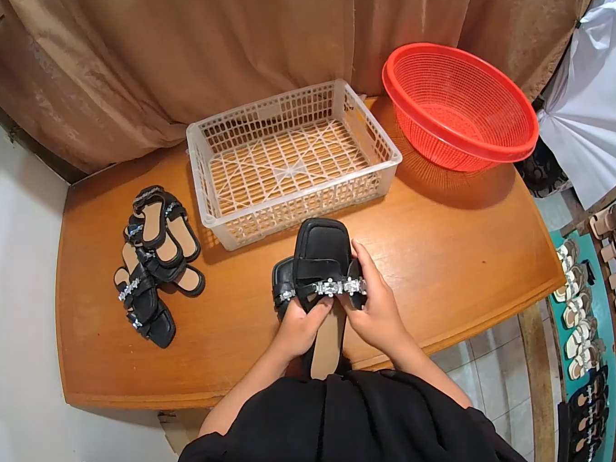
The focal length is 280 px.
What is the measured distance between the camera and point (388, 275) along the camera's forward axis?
0.607 metres

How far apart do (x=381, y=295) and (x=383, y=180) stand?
1.251 ft

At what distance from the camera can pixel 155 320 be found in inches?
22.02

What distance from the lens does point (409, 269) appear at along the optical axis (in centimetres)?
61.0

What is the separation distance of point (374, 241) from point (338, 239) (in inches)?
12.11

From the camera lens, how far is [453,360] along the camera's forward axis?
112.6 centimetres

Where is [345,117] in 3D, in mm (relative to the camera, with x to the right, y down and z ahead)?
(108, -327, 757)

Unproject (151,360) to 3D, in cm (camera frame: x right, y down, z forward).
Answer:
(-38.0, 30.9, 54.9)

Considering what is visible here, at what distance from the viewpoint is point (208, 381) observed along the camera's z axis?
533 mm

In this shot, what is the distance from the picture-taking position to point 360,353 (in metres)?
0.532

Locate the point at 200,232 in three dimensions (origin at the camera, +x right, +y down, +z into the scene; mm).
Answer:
(-266, 1, 661)

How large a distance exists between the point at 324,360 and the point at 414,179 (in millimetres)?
540

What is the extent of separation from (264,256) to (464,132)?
73.5 cm

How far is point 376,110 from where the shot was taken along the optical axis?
2.690 ft

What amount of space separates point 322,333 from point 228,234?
333 millimetres

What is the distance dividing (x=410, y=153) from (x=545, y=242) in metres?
0.497

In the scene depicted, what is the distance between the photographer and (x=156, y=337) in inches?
22.01

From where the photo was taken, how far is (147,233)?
0.578 metres
